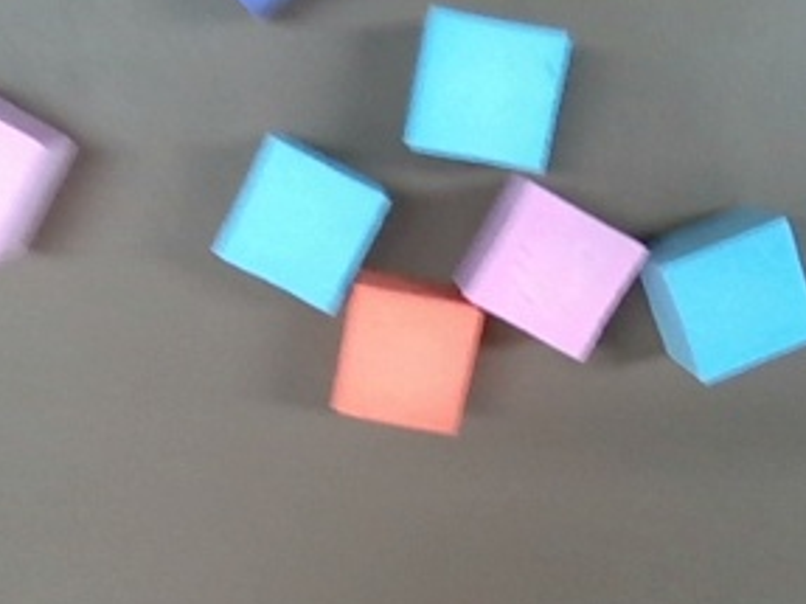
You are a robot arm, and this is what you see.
> Which direction, left or right, should a viewer glance to move from the light blue block at column 301, row 223 over to the light blue foam cube at column 725, row 285 in this picture?
right
> To give the orange cube at column 408, row 349 more sideways clearance from the light blue foam cube at column 725, row 285, which way should the orange cube at column 408, row 349 be slid in the image, left or right?
left
> From the camera's view, is the claim 'the light blue block at column 301, row 223 is not right of the pink block at column 546, row 265' mistaken?
no
> Counting pixel columns from the left edge, does the pink block at column 546, row 265 sit in a lower-numbered column than the orange cube at column 408, row 349?
no
